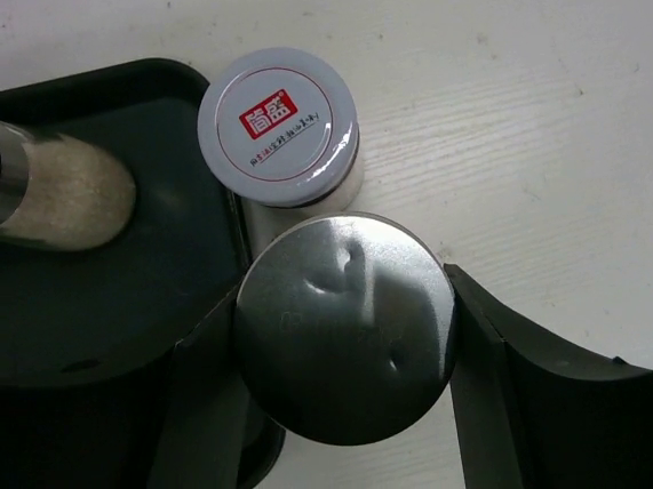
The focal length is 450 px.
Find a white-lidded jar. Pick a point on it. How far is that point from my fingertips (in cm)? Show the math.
Where the fingertips would meet: pixel (352, 277), depth ≈ 14.9 cm
White-lidded jar: pixel (278, 123), depth ≈ 17.1 cm
Ahead = object depth - fingertip depth = 17.1 - 14.9 = 2.2 cm
Right of the fingertips ≈ -2.9 cm
Down from the fingertips ≈ -5.5 cm
Straight-line distance = sqrt(ahead^2 + right^2 + down^2) = sqrt(2.2^2 + (-2.9)^2 + (-5.5)^2) = 6.6 cm
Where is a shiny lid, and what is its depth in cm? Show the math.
Pixel: (344, 317)
Opposite edges: (344, 214), (344, 443)
Apparent size = 443 - 214 = 229 px
Actual size ≈ 5.5 cm
Distance = focal length * actual size / apparent size = 450 * 5.5 / 229 = 10.8 cm
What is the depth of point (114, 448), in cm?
5.9
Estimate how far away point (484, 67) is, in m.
0.270
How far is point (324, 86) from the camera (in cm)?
17.3
